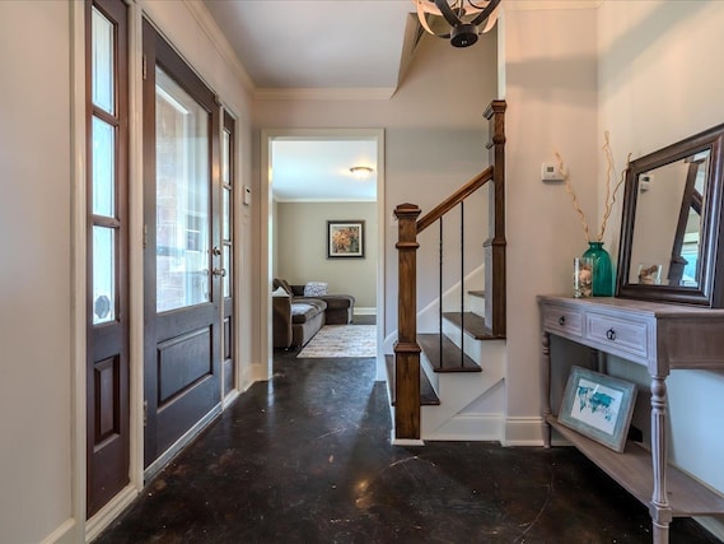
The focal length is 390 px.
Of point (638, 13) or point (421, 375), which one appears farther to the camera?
point (421, 375)

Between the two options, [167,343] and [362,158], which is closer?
[167,343]

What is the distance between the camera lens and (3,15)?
3.53 feet

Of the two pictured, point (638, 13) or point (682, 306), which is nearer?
point (682, 306)

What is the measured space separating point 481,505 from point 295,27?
8.93 ft

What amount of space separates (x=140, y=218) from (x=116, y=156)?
263 mm

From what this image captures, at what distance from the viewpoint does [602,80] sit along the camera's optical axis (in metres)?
2.03

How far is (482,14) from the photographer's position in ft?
4.70

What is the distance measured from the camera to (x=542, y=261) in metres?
2.09

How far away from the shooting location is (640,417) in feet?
5.99

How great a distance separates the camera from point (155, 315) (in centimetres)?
186

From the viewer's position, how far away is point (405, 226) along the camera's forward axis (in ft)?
6.87

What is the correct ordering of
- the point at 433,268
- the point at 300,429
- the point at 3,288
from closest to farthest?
the point at 3,288
the point at 300,429
the point at 433,268

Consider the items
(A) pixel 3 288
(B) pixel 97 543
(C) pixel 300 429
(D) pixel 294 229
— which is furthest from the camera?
(D) pixel 294 229

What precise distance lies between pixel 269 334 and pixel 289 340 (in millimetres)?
1224

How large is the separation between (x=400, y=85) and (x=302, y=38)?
1.00 metres

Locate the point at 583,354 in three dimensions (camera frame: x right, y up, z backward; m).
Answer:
(1.19, -0.44, -2.07)

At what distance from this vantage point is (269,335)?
3328 mm

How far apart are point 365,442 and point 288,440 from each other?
435 mm

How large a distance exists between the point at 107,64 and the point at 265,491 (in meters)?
1.86

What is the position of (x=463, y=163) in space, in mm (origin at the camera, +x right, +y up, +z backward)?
(840, 890, -3192)

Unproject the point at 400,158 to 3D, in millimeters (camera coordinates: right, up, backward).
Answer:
(316, 934, -3206)

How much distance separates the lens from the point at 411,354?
2.08 metres
